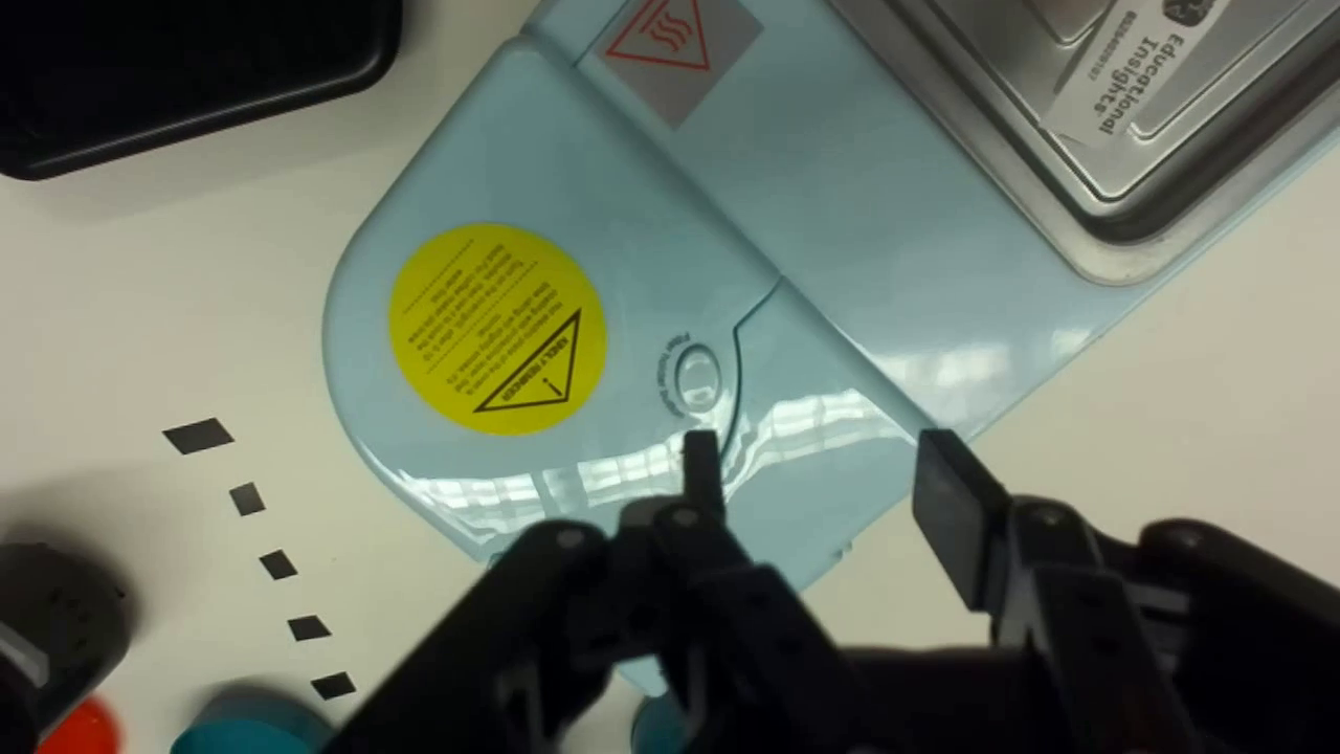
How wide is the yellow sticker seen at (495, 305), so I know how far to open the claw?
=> 6 cm.
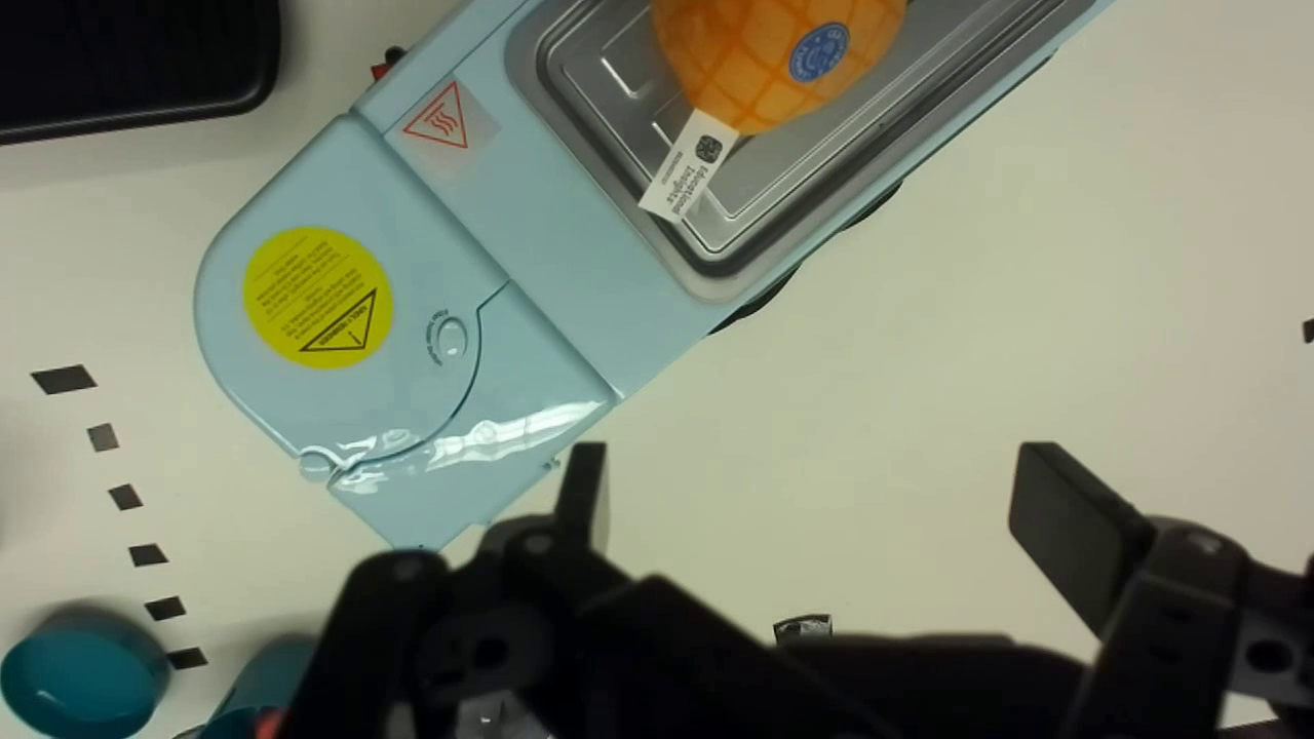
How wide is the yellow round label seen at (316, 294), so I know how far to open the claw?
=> 6 cm.
